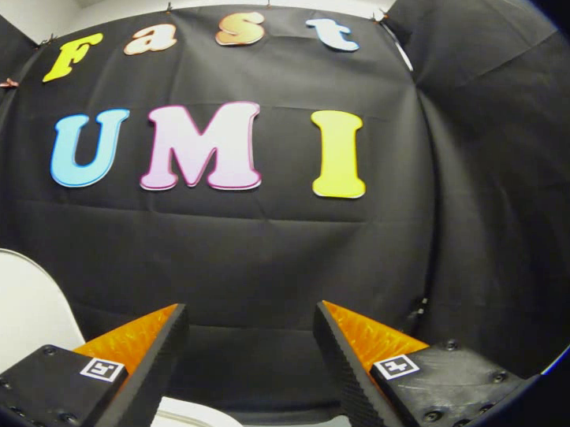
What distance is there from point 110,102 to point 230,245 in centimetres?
76.8

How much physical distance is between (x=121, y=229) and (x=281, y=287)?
1.672ft

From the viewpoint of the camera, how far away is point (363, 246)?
2.435 ft

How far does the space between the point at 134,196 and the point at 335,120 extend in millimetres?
696

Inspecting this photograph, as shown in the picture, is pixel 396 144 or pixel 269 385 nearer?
pixel 269 385

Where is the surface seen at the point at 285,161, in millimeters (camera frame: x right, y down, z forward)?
(2, -178, 752)

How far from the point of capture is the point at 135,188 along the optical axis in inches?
27.06

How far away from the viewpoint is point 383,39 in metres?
0.921

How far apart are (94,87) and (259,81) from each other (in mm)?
701

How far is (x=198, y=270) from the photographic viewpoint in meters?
0.674

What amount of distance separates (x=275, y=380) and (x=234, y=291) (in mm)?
371

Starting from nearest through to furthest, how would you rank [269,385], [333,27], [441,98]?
[269,385], [441,98], [333,27]

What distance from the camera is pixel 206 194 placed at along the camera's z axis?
71.0 centimetres

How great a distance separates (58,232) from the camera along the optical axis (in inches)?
24.68

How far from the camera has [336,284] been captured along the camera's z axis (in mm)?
715

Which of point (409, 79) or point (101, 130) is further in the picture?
point (409, 79)

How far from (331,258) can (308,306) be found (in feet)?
0.552

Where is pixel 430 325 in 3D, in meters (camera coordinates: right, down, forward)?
(0.535, 0.462, 0.742)

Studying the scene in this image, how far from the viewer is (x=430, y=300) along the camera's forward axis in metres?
0.768

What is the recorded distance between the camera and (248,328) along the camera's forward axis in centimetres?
66.2

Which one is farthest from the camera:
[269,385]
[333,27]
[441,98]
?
[333,27]

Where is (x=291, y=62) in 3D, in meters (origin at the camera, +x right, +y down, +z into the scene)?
(0.043, -0.650, 0.823)

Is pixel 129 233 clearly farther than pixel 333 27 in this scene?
No
